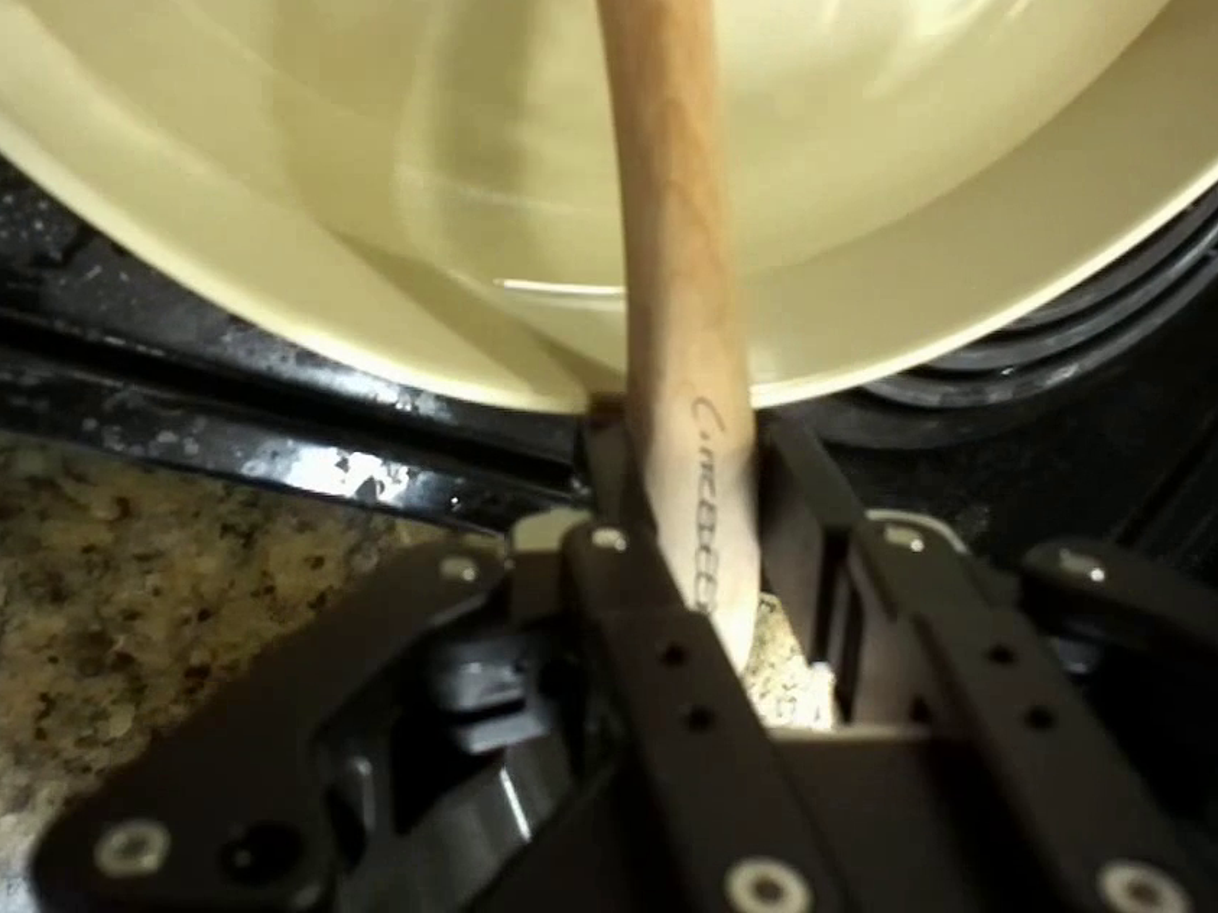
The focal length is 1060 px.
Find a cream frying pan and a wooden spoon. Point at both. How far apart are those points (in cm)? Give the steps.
Cream frying pan: pixel (269, 55), depth ~ 16.3 cm
Wooden spoon: pixel (674, 171), depth ~ 14.8 cm
Difference in the image plane ~ 6.4 cm
Depth difference = 16.3 - 14.8 = 1.5 cm
Straight-line distance = sqrt(difference in the image plane**2 + depth difference**2) = sqrt(6.4**2 + 1.5**2) = 6.6 cm
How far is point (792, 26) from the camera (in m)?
0.203
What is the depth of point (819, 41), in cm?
20.6
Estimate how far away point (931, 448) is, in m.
0.308
